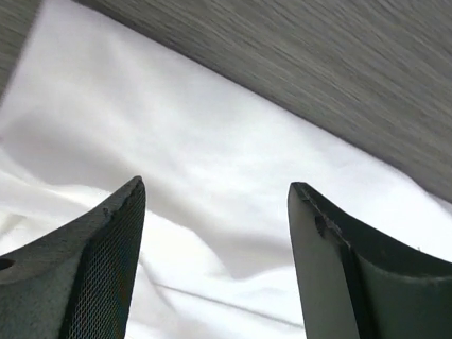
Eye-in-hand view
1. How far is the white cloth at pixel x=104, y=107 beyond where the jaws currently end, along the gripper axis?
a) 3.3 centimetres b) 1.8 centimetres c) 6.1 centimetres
c)
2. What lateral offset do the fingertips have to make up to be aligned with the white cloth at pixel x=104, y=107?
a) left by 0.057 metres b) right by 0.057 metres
a)
